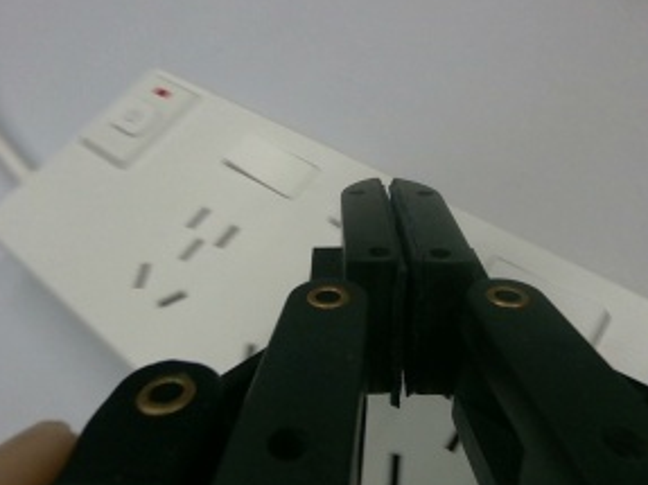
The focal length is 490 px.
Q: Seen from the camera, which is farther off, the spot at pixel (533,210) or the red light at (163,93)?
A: The red light at (163,93)
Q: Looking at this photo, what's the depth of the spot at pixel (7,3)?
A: 0.310m
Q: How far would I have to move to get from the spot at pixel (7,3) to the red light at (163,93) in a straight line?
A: 0.203m
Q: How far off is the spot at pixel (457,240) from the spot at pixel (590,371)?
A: 0.036m
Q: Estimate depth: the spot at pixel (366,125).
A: 0.190m
